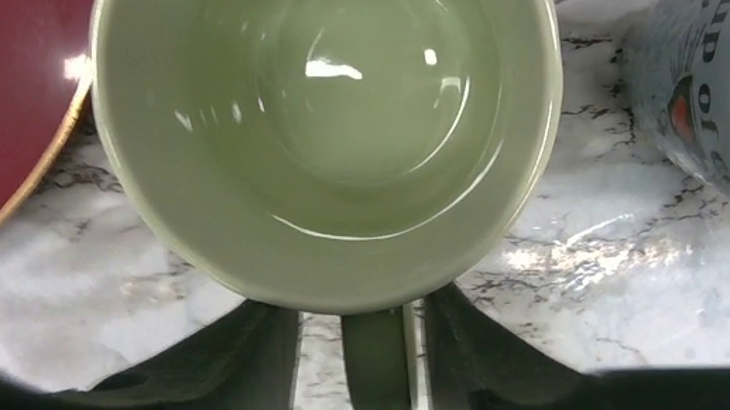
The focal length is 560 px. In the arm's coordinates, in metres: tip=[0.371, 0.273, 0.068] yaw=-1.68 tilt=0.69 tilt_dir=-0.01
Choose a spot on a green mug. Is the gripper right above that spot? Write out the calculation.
Green mug: pixel (325, 40)
Going straight down, the gripper lands at: (361, 280)
Gap right in the image ≈ -0.011 m
Gap up in the image ≈ 0.063 m
Image right, in the arm's axes = (cos(yaw), sin(yaw)) = (cos(-1.68), sin(-1.68)) = (-0.109, -0.994)
Image up, in the arm's axes = (-sin(yaw), cos(yaw)) = (0.994, -0.109)
Move = gap right × image right + gap up × image up = -0.011 × (-0.109, -0.994) + 0.063 × (0.994, -0.109) = (0.064, 0.004) m
Target = tip + move = (0.371, 0.273) + (0.064, 0.004) = (0.435, 0.277) m
Distance to move = √(0.064² + 0.004²) = 0.064 m
Lined up (within 0.02 m)? 0.064 ≥ 0.02, so no
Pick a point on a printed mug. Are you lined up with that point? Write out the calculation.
Printed mug: pixel (726, 62)
Going straight down, the gripper lands at: (361, 280)
Gap right in the image ≈ 0.071 m
Gap up in the image ≈ 0.053 m
Image right, in the arm's axes = (cos(yaw), sin(yaw)) = (cos(-1.68), sin(-1.68)) = (-0.109, -0.994)
Image up, in the arm's axes = (-sin(yaw), cos(yaw)) = (0.994, -0.109)
Move = gap right × image right + gap up × image up = 0.071 × (-0.109, -0.994) + 0.053 × (0.994, -0.109) = (0.045, -0.076) m
Target = tip + move = (0.371, 0.273) + (0.045, -0.076) = (0.416, 0.197) m
Distance to move = √(0.045² + (-0.076)²) = 0.088 m
Lined up (within 0.02 m)? 0.088 ≥ 0.02, so no
